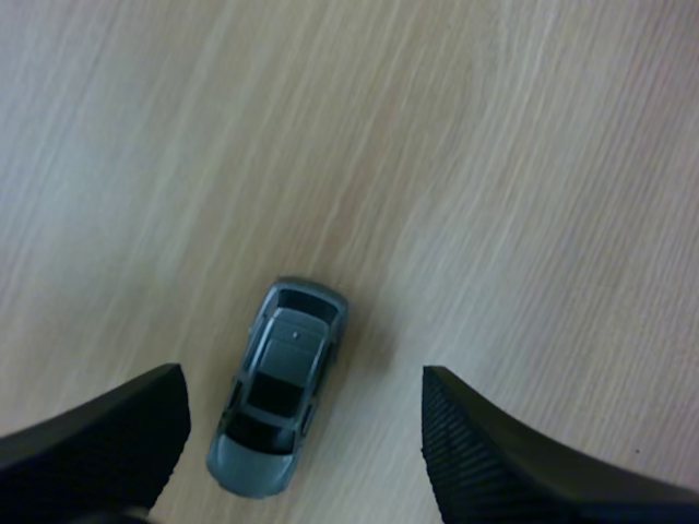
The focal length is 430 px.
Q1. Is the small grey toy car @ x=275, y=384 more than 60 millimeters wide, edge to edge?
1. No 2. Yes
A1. 1

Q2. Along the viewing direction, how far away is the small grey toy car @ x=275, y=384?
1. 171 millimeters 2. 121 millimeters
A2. 2

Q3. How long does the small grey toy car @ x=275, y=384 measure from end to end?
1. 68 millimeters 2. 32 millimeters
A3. 1

